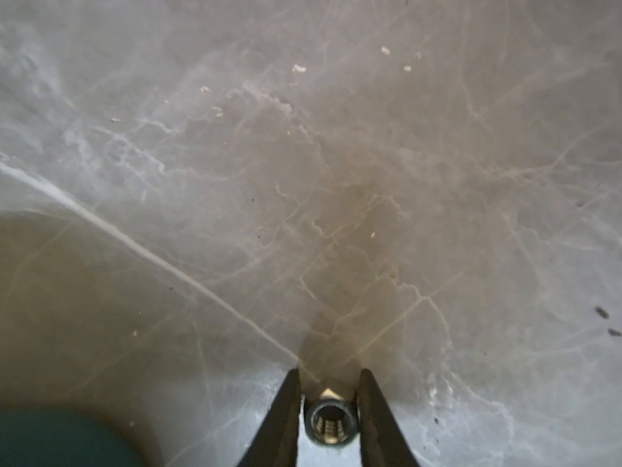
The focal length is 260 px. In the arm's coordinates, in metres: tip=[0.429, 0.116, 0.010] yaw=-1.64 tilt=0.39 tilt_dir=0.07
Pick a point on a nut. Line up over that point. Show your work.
Nut: at (330, 420)
Where the gripper would land: (324, 374)
Offset right in the picture ≈ 0.002 m
Offset up in the picture ≈ -0.014 m
Picture right, in the arm's axes = (cos(yaw), sin(yaw)) = (cos(-1.64), sin(-1.64)) = (-0.069, -0.998)
Picture up, in the arm's axes = (-sin(yaw), cos(yaw)) = (0.998, -0.069)
Move = offset right × picture right + offset up × picture up = 0.002 × (-0.069, -0.998) + (-0.014) × (0.998, -0.069) = (-0.014, -0.001) m
Target = tip + move = (0.429, 0.116) + (-0.014, -0.001) = (0.415, 0.115) m
Length of the move = √((-0.014)² + (-0.001)²) = 0.014 m
Lined up before moving (within 0.02 m)? 0.014 < 0.02, so yes
